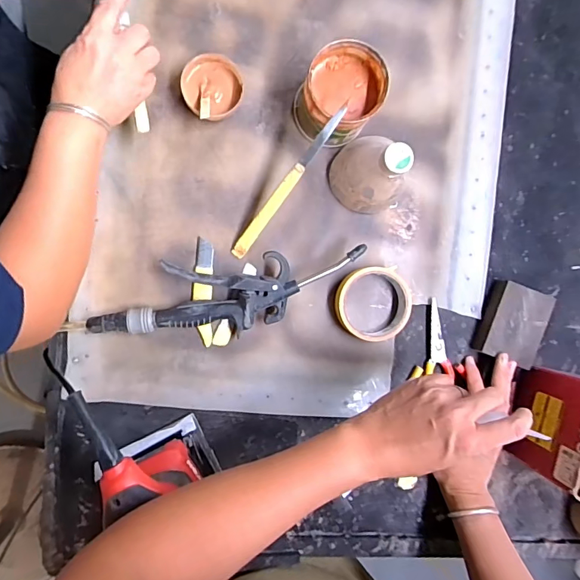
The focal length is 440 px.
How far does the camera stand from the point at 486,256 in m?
0.571

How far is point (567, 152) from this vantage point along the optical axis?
22.60 inches

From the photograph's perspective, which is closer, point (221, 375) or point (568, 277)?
point (221, 375)

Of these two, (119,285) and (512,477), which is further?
(512,477)

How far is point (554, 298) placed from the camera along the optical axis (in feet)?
1.868

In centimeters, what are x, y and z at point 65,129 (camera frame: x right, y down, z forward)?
(-21.6, -15.4, 42.4)

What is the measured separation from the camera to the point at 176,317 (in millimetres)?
502

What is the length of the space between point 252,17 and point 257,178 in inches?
7.41

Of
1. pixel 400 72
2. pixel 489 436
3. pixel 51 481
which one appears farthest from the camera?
pixel 400 72

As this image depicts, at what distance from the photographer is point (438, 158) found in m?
0.557

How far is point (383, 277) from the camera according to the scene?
0.551 metres

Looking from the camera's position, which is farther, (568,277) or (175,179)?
(568,277)

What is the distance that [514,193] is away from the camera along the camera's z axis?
0.576 meters

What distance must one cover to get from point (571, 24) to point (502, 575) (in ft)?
2.211

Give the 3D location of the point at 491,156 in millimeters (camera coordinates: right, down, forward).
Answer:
(258, -171, 564)

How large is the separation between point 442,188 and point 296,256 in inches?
8.04

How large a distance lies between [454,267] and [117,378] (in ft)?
1.434

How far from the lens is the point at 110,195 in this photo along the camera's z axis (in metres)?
0.509

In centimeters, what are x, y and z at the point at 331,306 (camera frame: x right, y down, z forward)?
(5.2, 2.1, 55.3)

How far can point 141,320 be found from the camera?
1.627 ft

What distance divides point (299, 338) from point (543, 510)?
1.360 ft

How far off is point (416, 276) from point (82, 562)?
1.496 feet

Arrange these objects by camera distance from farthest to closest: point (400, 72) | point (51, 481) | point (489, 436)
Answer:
1. point (400, 72)
2. point (51, 481)
3. point (489, 436)
